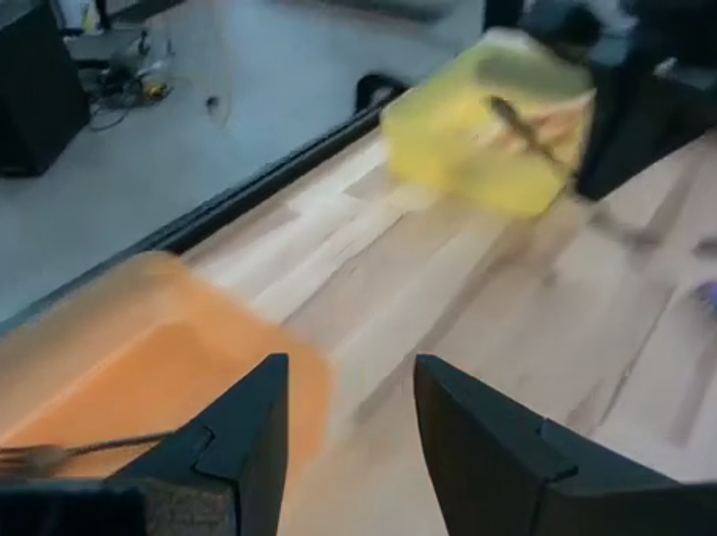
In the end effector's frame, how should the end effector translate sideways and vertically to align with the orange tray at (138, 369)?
left: 14.0 centimetres / down: 13.7 centimetres

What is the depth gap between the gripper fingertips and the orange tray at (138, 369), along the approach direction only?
24.8 centimetres

